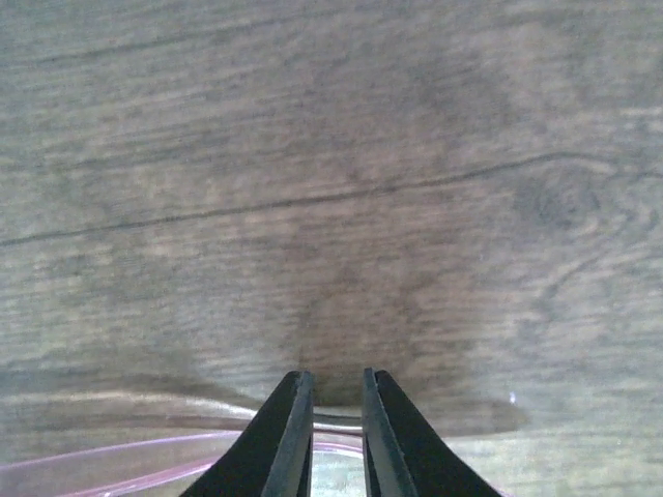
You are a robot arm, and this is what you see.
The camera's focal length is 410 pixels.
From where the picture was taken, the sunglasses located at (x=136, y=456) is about 10.5 centimetres away.
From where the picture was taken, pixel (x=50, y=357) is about 10.3 centimetres away.
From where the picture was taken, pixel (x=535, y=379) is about 9.4 centimetres away.
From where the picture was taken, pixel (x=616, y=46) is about 8.2 centimetres away.
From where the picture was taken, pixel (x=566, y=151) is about 8.6 centimetres away.
